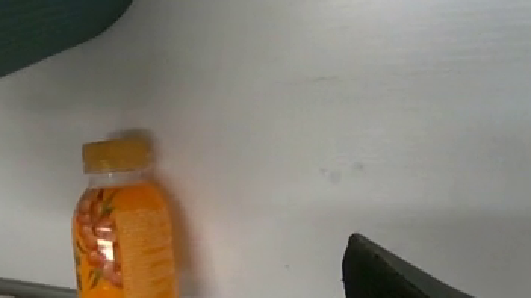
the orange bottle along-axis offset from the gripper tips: 4.3 inches.
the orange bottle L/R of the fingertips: Left.
